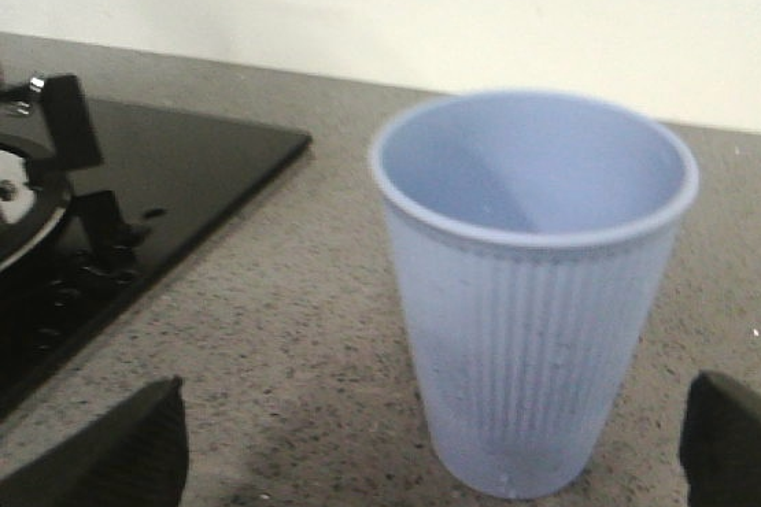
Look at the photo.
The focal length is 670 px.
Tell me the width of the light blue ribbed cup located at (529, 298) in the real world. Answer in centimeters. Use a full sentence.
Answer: The width across the light blue ribbed cup located at (529, 298) works out to 7.0 cm.
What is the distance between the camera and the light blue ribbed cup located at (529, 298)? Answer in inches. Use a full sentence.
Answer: From where the picture was taken, the light blue ribbed cup located at (529, 298) is about 6.0 in away.
